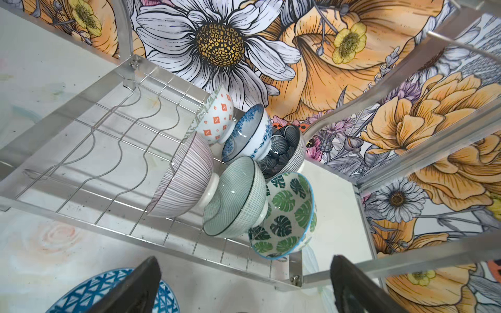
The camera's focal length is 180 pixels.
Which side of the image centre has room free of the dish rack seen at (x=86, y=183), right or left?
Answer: Right
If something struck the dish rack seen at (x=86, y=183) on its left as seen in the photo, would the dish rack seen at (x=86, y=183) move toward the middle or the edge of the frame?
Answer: The middle
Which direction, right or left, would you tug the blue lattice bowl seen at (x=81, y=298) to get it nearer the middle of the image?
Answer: Right
